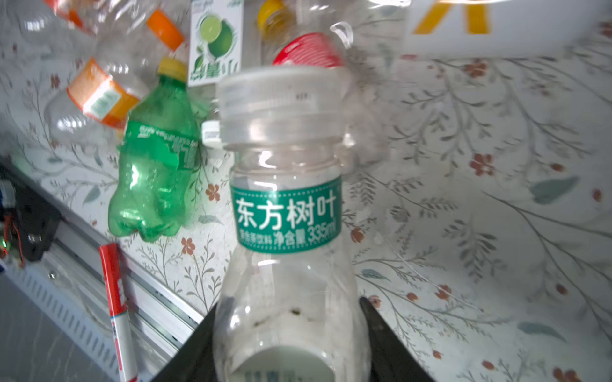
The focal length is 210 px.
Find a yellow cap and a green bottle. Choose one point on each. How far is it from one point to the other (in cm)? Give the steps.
Yellow cap: at (173, 68), depth: about 19.8 cm
Green bottle: at (149, 208), depth: about 19.0 cm
Gap across the image: about 12.2 cm
Depth gap = 19.8 - 19.0 = 0.8 cm
Total distance = sqrt(gap across the image^2 + depth gap^2) = sqrt(12.2^2 + 0.8^2) = 12.2 cm
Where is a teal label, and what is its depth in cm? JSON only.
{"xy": [171, 147], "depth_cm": 19.1}
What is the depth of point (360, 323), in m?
0.067
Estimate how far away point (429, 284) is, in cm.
18.3
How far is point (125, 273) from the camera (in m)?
0.259
